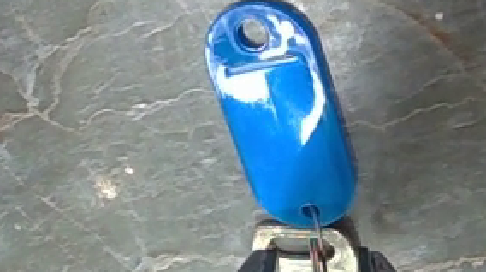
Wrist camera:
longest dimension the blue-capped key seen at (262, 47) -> Somewhere around 4.8 centimetres.
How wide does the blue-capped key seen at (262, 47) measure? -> Around 2.2 centimetres across.
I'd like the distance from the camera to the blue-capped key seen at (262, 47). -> Its depth is about 13.8 centimetres.
